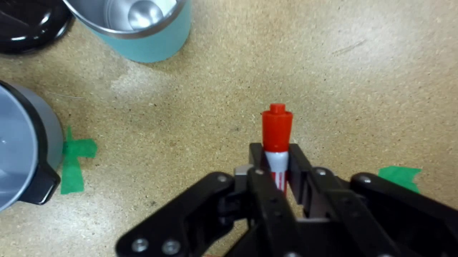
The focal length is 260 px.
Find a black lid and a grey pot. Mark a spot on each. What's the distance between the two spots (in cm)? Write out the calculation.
Black lid: at (32, 25), depth ≈ 24.3 cm
Grey pot: at (53, 122), depth ≈ 24.6 cm
Difference across the image ≈ 9.3 cm
Depth difference = 24.6 − 24.3 = 0.3 cm
Total distance = √(difference across the image² + depth difference²) = √(9.3² + 0.3²) = 9.3 cm
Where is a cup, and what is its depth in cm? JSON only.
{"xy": [154, 46], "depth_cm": 21.3}
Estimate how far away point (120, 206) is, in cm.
28.6
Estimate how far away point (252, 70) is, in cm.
29.3
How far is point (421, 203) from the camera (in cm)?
10.3
